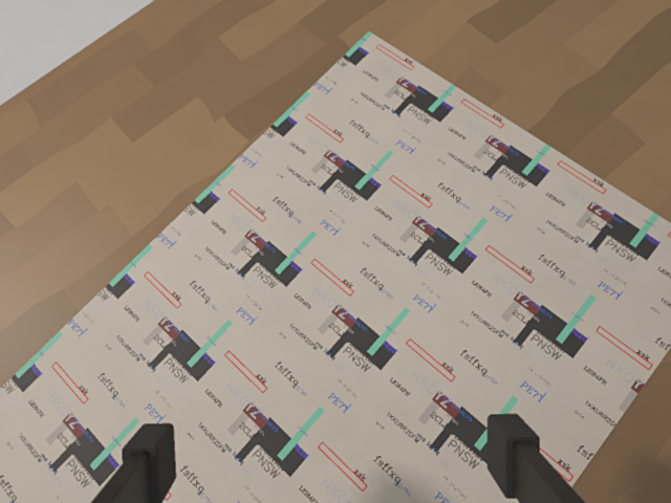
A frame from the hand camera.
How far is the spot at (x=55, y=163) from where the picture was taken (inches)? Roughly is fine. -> 11 in
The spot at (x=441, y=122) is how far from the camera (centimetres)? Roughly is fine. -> 26 cm
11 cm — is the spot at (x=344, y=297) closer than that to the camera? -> no
